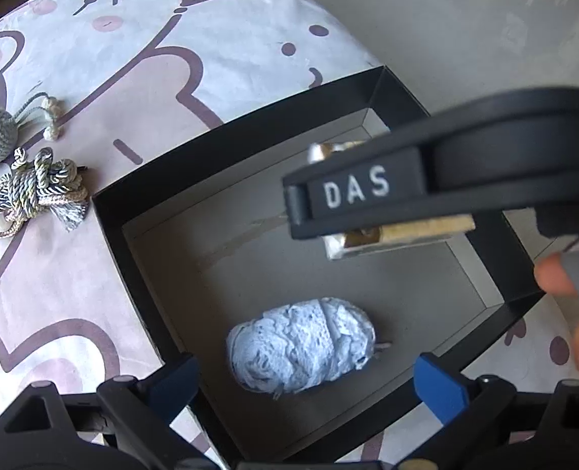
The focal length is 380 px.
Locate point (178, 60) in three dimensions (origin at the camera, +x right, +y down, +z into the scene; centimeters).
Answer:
(-9.9, -15.7, 30.1)

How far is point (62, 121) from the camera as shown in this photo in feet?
0.903

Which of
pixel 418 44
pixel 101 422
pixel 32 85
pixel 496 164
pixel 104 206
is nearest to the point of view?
pixel 496 164

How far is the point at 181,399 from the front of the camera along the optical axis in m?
0.115

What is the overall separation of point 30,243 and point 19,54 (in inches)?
10.14

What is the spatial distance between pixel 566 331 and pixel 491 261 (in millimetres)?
116

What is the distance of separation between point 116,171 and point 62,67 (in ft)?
0.539

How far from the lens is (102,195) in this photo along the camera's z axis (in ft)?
0.588

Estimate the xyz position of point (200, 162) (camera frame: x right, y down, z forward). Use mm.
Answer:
(-51, -42, 211)

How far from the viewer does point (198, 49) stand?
307 mm

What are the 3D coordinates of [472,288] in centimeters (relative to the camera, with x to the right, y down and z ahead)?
(12.9, 3.6, 24.2)

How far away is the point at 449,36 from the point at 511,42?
0.165 metres

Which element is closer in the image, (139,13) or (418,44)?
(139,13)

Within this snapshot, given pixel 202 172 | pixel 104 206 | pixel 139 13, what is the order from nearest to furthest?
pixel 104 206 < pixel 202 172 < pixel 139 13

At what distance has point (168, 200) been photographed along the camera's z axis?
22.6 cm

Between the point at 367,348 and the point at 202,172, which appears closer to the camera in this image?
the point at 367,348

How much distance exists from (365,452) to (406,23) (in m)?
0.673

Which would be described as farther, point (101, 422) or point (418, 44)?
point (418, 44)

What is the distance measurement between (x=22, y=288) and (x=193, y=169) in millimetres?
158

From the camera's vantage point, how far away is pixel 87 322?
8.61 inches

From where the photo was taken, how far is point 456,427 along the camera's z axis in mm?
68

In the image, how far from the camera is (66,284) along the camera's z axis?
0.227 meters

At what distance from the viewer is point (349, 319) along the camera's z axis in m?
0.191
